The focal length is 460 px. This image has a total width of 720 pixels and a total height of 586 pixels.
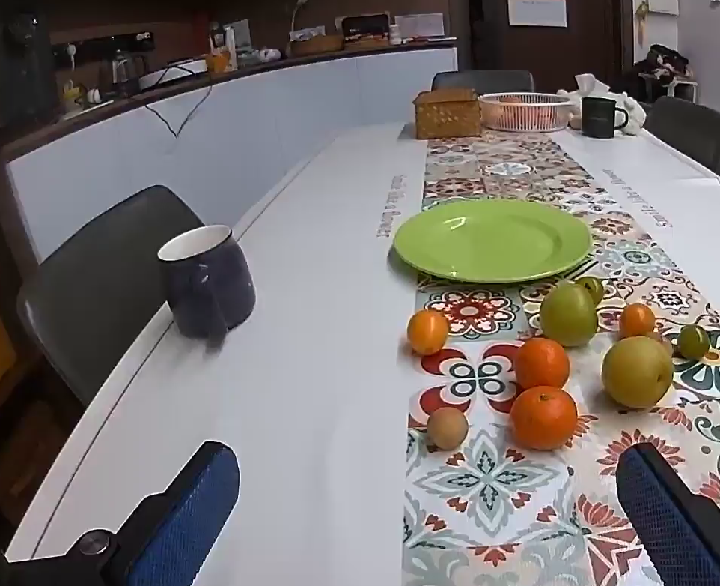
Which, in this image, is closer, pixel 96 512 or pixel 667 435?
pixel 667 435

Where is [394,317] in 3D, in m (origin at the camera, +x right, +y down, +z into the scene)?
(0.031, 0.022, 0.419)

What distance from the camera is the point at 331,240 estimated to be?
593 millimetres

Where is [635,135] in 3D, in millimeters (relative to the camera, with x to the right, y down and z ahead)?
(695, -422, 986)

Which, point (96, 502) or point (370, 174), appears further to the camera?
point (370, 174)

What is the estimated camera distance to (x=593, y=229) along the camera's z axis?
0.520 meters

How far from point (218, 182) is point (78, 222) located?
0.700 m

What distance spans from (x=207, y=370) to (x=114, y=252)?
0.884 feet

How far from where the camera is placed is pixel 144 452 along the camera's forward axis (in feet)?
1.028

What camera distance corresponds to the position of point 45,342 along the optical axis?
1.301 feet

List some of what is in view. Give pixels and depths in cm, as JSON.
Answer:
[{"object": "empty green plate", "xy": [493, 241], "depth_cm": 51.4}, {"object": "black mug", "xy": [601, 115], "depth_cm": 93.1}, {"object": "pink basket", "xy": [524, 109], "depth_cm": 101.9}, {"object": "wicker box", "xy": [446, 112], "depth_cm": 102.4}, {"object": "patterned runner", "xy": [493, 556], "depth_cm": 20.5}, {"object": "small brown fruit", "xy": [446, 427], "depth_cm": 26.9}]

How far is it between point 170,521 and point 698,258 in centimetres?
55.7

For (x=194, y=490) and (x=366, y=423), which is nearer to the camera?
(x=194, y=490)

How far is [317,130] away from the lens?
2.153 metres

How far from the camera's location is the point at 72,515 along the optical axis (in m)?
0.262

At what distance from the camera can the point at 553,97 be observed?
113.1 cm

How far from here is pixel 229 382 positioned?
373 millimetres

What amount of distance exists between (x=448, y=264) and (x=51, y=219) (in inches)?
34.85
